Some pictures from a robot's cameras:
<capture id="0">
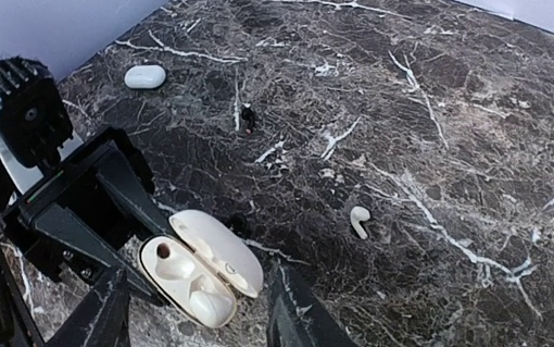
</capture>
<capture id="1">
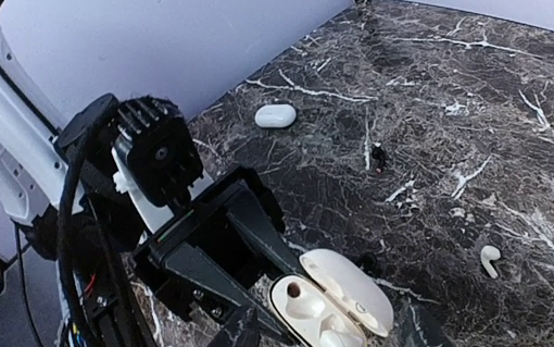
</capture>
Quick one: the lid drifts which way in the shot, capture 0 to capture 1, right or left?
Right
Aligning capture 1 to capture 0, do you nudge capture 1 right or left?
Left
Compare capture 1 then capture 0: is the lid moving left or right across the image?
Left
